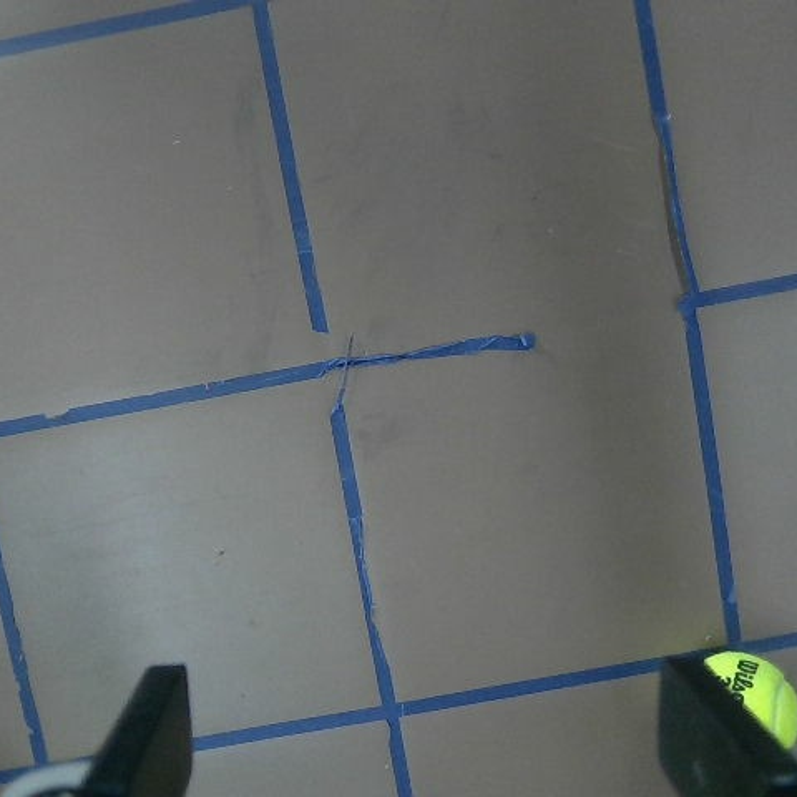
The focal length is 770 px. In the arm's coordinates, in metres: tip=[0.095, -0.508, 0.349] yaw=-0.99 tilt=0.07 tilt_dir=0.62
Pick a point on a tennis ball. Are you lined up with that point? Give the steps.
Tennis ball: at (754, 681)
Going straight down, the gripper lands at: (387, 472)
Offset right in the image ≈ 0.225 m
Offset up in the image ≈ -0.130 m
Image right, in the arm's axes = (cos(yaw), sin(yaw)) = (cos(-0.99), sin(-0.99)) = (0.549, -0.836)
Image up, in the arm's axes = (-sin(yaw), cos(yaw)) = (0.836, 0.549)
Move = offset right × image right + offset up × image up = 0.225 × (0.549, -0.836) + (-0.130) × (0.836, 0.549) = (0.015, -0.259) m
New position = tip + move = (0.095, -0.508) + (0.015, -0.259) = (0.110, -0.767) m
Length of the move = √(0.015² + (-0.259)²) = 0.259 m
Lined up (within 0.02 m)? 0.259 ≥ 0.02, so no
